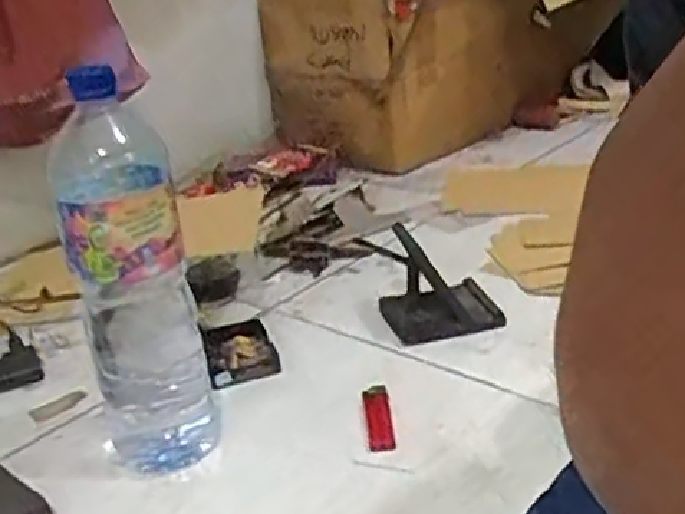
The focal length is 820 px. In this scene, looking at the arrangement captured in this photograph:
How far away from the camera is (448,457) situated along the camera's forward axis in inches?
25.96

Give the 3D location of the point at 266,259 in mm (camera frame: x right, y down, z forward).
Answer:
(-96, 3, 1037)

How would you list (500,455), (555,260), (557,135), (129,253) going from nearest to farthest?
(129,253) → (500,455) → (555,260) → (557,135)

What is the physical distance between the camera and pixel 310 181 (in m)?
1.284

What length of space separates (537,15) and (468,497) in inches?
41.27

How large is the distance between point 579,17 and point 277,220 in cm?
81.7

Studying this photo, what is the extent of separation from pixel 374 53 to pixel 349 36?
1.86 inches

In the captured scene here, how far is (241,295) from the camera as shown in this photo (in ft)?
3.142

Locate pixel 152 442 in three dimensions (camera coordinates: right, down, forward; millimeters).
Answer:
(-159, 156, 696)

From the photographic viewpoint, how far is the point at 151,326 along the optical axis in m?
0.643

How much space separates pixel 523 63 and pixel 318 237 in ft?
2.044

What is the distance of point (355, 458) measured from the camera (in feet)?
2.185

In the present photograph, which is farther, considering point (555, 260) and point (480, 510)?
point (555, 260)

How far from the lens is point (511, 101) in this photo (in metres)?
1.495

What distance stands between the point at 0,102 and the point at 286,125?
18.22 inches

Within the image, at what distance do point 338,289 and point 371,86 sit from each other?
47.8 centimetres

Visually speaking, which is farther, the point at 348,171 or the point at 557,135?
the point at 557,135

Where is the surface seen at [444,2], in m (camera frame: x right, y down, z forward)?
(0.157, -0.393, 1.266)

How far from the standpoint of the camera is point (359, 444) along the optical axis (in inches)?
26.92

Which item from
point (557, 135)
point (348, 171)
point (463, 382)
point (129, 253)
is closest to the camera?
point (129, 253)

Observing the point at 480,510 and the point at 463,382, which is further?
the point at 463,382

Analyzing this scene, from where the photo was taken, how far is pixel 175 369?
681 millimetres

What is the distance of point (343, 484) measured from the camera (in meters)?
0.641
